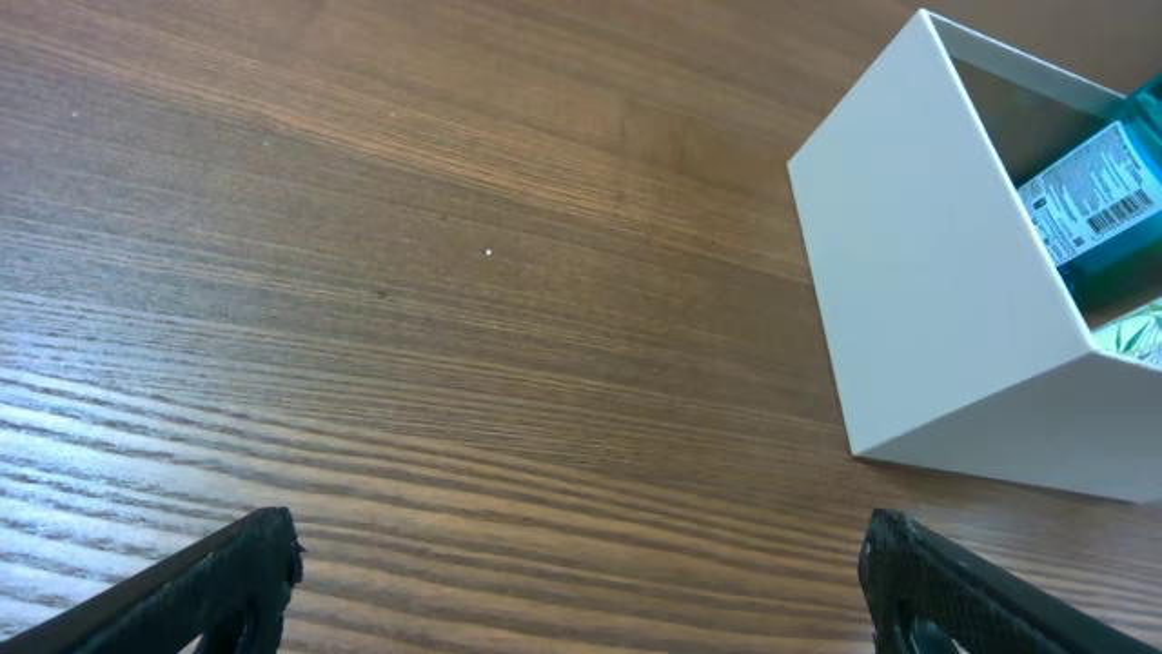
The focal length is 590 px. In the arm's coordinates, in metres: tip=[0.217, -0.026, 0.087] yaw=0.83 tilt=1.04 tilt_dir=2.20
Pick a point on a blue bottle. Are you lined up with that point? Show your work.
Blue bottle: at (1092, 198)
Going straight down, the gripper lands at: (466, 606)
Gap right in the picture ≈ 0.289 m
Gap up in the picture ≈ 0.198 m
Picture right, in the arm's axes = (cos(yaw), sin(yaw)) = (cos(0.83), sin(0.83)) = (0.675, 0.738)
Picture up, in the arm's axes = (-sin(yaw), cos(yaw)) = (-0.738, 0.675)
Move = gap right * picture right + gap up * picture up = 0.289 * (0.675, 0.738) + 0.198 * (-0.738, 0.675) = (0.049, 0.347) m
Target = tip + move = (0.217, -0.026) + (0.049, 0.347) = (0.266, 0.321) m
Distance to move = sqrt(0.049^2 + 0.347^2) = 0.350 m
Lined up (within 0.02 m)? 0.350 >= 0.02, so no
